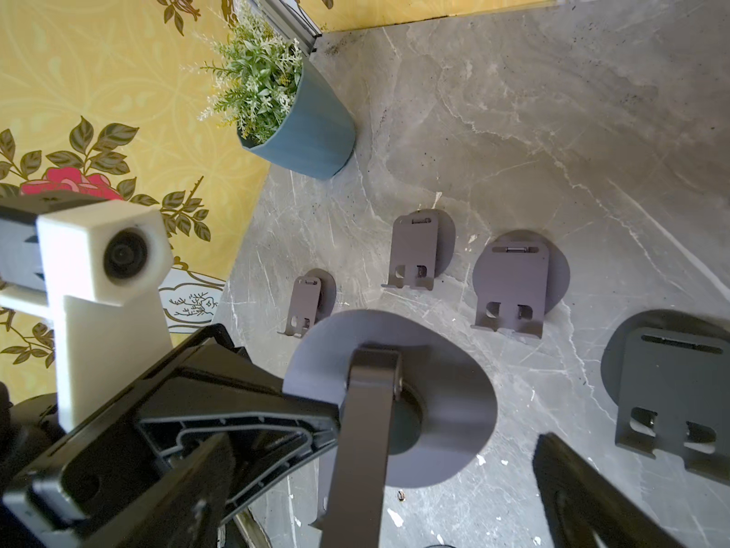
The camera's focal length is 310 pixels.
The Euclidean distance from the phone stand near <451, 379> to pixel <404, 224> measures 26.6 cm.
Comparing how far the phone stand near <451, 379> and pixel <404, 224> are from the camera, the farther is pixel <404, 224>.
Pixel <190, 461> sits 8.1 cm from the camera.
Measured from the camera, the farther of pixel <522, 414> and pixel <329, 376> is pixel <522, 414>.
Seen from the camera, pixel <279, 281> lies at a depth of 51.2 cm.
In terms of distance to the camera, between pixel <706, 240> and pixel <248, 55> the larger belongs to pixel <248, 55>.
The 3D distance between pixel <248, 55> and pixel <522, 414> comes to 46.4 cm.
